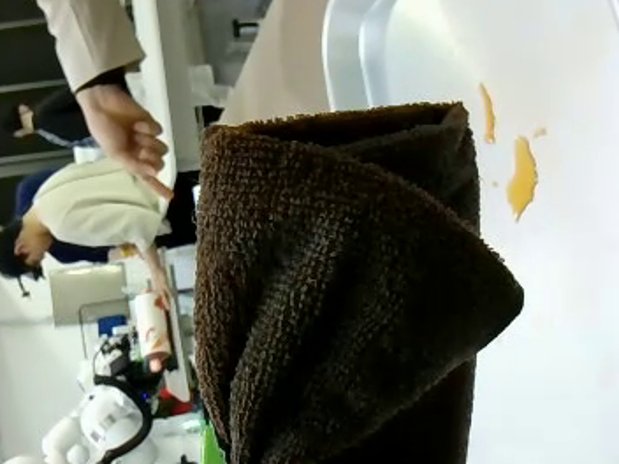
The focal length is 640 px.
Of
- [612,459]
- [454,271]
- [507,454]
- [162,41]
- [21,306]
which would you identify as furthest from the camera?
[21,306]

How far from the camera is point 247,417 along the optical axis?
4.76 inches

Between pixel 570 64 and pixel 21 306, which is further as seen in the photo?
pixel 21 306

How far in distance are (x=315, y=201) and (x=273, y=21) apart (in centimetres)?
63.1

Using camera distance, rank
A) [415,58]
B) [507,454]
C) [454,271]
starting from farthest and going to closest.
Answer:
[415,58], [507,454], [454,271]

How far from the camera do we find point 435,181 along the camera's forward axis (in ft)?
0.439

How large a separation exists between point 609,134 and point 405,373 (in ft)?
0.606

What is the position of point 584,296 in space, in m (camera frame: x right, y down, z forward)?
(0.129, 0.028, 0.281)

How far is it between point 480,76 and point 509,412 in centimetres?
18.7

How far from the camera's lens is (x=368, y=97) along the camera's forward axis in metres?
0.480

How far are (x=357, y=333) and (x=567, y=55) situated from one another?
0.694 ft

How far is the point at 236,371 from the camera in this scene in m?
0.124

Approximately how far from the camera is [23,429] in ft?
17.063

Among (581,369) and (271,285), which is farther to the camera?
(581,369)

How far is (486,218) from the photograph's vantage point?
356 mm

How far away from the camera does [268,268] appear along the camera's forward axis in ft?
0.399

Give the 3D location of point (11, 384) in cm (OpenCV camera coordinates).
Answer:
(-270.1, 137.8, 530.4)

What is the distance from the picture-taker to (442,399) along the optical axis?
0.475ft

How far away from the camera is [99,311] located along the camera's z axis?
5728 millimetres

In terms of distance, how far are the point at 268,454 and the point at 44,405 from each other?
5.934 m

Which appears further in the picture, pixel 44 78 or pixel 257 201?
pixel 44 78

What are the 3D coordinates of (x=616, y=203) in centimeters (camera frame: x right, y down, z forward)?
(13.2, -1.4, 25.5)

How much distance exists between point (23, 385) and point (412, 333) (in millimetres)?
5996
